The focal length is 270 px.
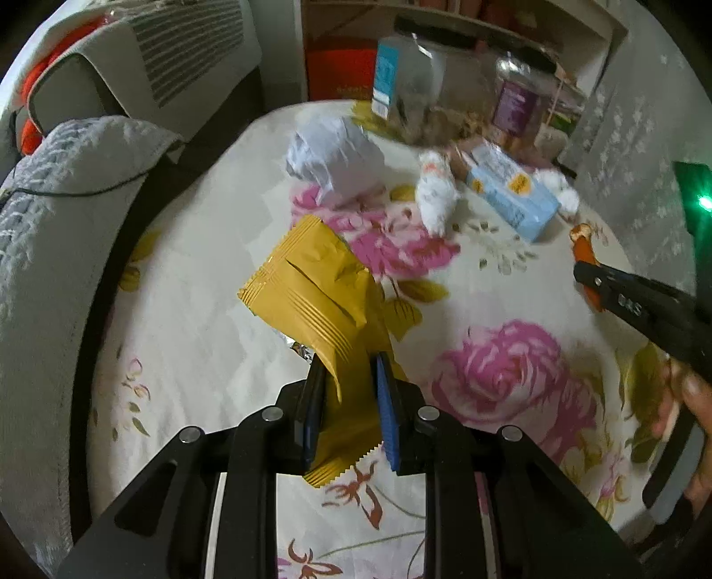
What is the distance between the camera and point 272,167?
0.275 m

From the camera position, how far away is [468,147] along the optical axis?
238mm

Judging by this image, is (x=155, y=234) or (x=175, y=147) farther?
(x=175, y=147)

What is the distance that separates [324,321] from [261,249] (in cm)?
14.0

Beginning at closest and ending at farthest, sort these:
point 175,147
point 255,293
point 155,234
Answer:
point 255,293
point 155,234
point 175,147

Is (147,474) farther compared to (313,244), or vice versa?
(313,244)

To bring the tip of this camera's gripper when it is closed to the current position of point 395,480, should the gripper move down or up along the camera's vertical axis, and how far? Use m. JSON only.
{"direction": "down", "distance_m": 0.080}

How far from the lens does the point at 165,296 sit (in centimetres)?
19.8

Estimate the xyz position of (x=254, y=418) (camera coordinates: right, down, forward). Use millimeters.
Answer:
(-29, 37, 72)

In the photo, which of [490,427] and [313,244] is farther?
[490,427]

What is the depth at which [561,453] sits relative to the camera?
137mm

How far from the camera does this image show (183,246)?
224mm

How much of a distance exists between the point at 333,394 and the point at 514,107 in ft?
1.146

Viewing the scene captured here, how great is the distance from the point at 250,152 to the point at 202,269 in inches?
6.96

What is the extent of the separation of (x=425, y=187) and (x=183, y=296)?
0.736 ft

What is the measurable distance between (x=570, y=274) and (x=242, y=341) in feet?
1.013

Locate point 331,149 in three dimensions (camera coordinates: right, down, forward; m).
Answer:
(-0.015, -0.109, 0.186)

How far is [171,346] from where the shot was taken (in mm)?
177

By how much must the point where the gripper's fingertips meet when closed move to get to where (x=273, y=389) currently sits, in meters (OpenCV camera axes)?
(-0.051, 0.027, 0.037)

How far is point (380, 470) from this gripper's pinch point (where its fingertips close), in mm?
77

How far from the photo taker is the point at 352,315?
113 millimetres

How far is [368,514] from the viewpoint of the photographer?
12.8 centimetres

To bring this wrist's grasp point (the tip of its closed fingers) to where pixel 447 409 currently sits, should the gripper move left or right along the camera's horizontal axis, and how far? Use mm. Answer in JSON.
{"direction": "right", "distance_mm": 64}

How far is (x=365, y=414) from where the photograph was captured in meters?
0.109

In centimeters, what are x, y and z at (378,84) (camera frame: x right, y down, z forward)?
(3.3, -25.1, 25.7)

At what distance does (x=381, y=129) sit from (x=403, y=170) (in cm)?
8.9

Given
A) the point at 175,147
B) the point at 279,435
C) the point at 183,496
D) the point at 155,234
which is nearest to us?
the point at 183,496
